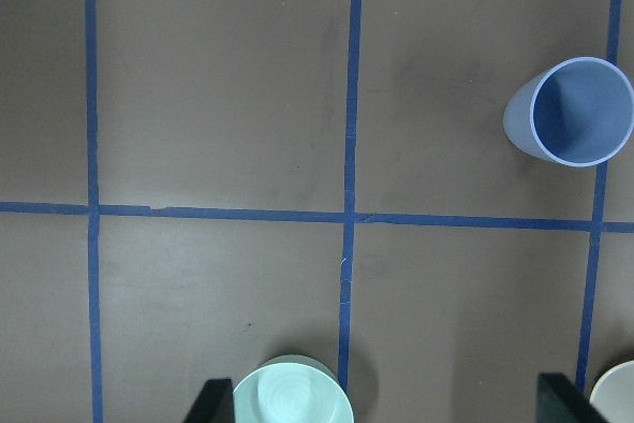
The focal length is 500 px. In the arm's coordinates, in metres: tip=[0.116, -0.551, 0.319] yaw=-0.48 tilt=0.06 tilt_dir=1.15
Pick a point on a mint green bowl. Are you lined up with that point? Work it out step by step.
Mint green bowl: at (294, 413)
Spot straight below the gripper: (360, 248)
Error right in the image ≈ -0.071 m
Error up in the image ≈ -0.165 m
Image right, in the arm's axes = (cos(yaw), sin(yaw)) = (cos(-0.48), sin(-0.48)) = (0.887, -0.462)
Image up, in the arm's axes = (-sin(yaw), cos(yaw)) = (0.462, 0.887)
Move = error right · image right + error up · image up = -0.071 · (0.887, -0.462) + (-0.165) · (0.462, 0.887) = (-0.139, -0.114) m
Goal = tip + move = (0.116, -0.551) + (-0.139, -0.114) = (-0.023, -0.665) m
Length of the move = √((-0.139)² + (-0.114)²) = 0.180 m
Lined up (within 0.02 m)? 0.180 ≥ 0.02, so no
